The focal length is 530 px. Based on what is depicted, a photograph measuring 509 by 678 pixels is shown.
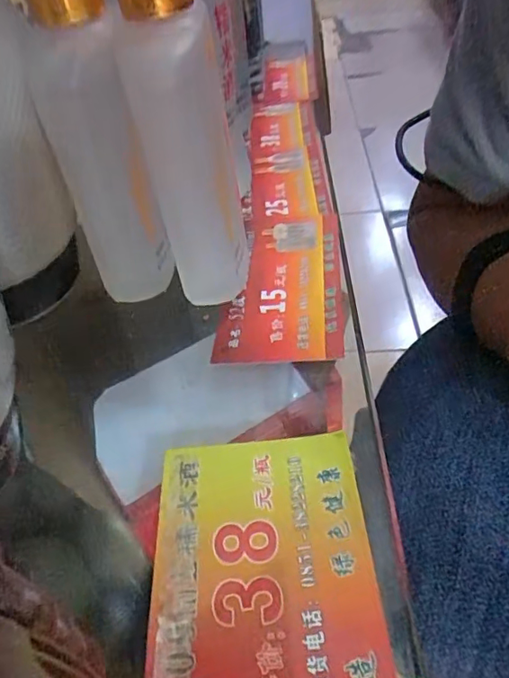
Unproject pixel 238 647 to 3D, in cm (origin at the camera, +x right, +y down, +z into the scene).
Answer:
(-0.4, 7.6, 13.1)

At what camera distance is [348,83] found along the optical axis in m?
1.85

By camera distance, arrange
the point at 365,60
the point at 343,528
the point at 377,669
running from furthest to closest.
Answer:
the point at 365,60 > the point at 343,528 > the point at 377,669

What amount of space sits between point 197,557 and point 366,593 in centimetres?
4.7

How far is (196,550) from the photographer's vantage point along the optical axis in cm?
14.9

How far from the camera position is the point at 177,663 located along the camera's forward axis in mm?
129

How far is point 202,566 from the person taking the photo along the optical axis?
0.15 m

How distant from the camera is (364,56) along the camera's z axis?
2058 mm

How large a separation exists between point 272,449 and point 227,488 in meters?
0.02

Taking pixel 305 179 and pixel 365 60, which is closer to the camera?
pixel 305 179

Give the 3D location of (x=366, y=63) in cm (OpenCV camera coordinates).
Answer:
(42.5, -104.7, 200.4)

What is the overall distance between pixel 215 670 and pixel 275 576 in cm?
2.6

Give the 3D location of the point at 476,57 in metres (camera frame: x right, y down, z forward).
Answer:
(0.116, -0.147, 0.276)

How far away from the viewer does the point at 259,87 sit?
39.7 centimetres

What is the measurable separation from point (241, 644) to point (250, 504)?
0.124 ft

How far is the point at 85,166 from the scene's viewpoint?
7.23 inches

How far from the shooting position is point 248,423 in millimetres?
269

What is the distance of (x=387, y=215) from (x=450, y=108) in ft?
2.77

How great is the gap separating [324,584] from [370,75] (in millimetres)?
2113

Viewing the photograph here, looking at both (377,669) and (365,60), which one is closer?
(377,669)

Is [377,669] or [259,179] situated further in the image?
[259,179]

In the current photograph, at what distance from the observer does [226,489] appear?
0.16 m

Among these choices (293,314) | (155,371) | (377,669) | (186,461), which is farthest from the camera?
(155,371)
